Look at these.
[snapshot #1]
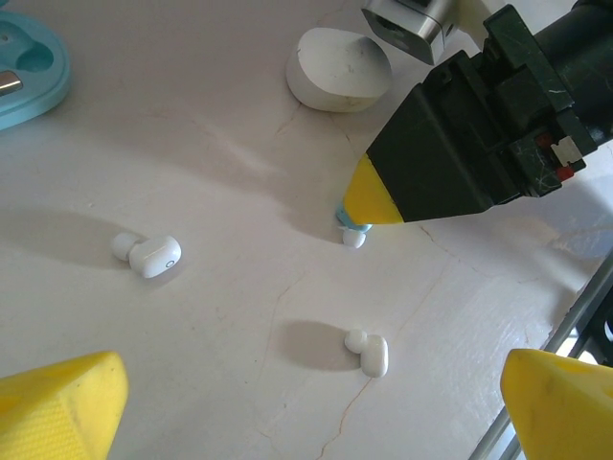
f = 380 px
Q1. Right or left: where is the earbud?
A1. Left.

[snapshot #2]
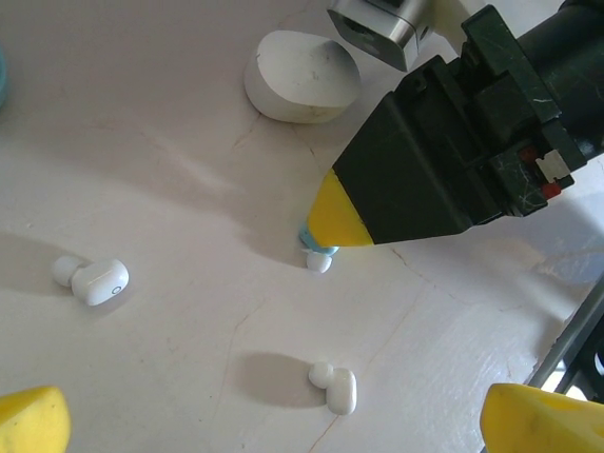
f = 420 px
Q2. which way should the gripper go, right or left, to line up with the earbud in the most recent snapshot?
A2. Left.

